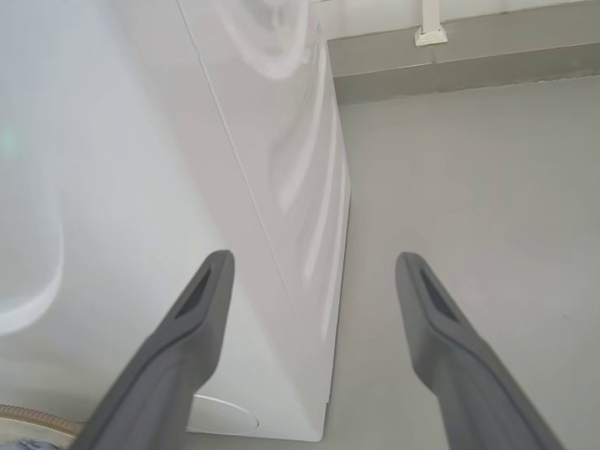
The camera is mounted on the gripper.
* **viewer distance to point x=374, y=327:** 21 inches
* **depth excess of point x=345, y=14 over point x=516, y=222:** 13 inches
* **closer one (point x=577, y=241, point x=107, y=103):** point x=107, y=103
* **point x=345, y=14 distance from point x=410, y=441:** 34 inches
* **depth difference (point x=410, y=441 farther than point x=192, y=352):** 14 inches
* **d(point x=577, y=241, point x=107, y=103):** 24 inches
